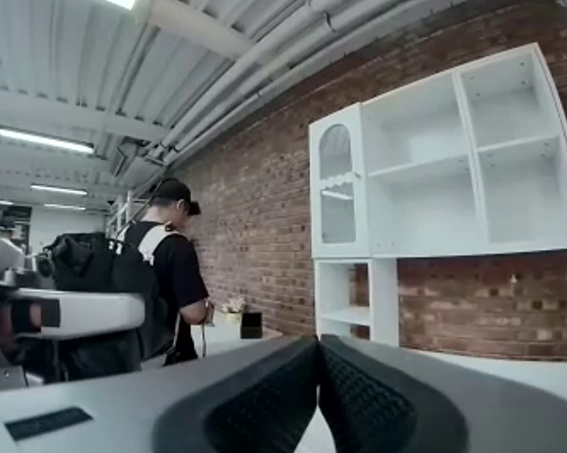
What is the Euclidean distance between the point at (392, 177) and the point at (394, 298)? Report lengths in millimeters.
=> I get 506 millimeters.
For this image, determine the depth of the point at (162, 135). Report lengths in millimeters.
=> Roughly 3111 millimeters.
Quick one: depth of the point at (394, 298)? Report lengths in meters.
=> Approximately 0.994 meters.
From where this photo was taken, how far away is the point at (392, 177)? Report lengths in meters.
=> Approximately 0.933 meters.
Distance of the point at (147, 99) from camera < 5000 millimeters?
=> yep
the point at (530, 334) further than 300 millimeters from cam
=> yep
